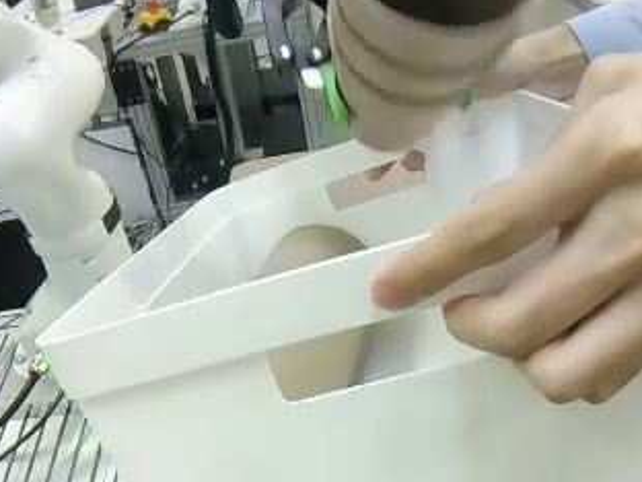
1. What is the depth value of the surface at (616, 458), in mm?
around 280 mm
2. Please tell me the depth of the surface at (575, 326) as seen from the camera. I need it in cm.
around 19.3 cm
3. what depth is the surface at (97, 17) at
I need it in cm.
around 236.4 cm
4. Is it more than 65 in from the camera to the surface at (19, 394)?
no
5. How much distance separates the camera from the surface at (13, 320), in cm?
around 106.6 cm
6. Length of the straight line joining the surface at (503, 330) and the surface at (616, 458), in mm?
around 129 mm
